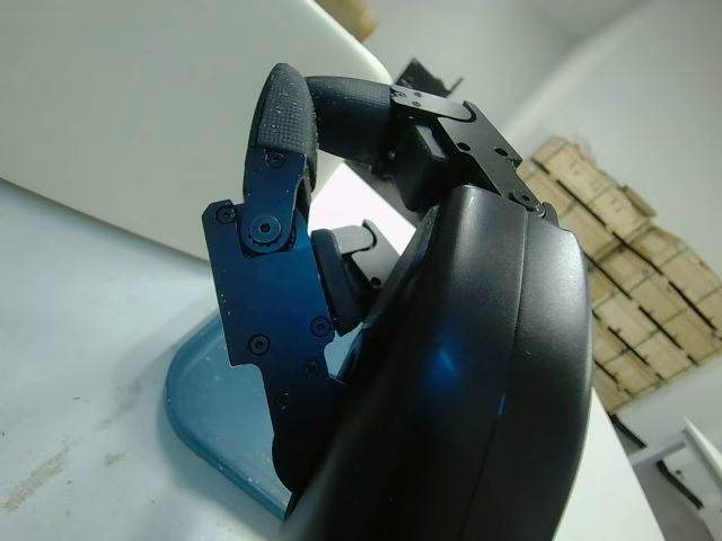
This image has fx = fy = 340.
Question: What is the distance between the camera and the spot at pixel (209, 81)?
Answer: About 6.6 inches.

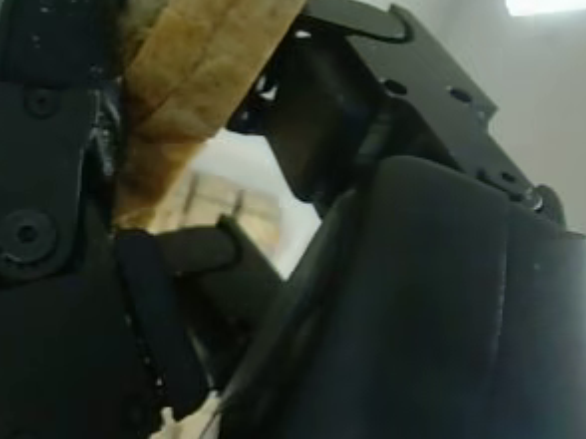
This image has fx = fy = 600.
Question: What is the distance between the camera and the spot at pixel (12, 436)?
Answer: About 2.6 inches.

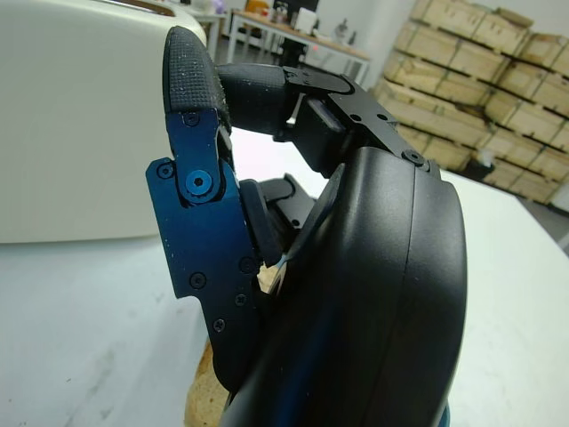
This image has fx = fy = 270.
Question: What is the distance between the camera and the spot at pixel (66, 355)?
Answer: About 6.3 inches.

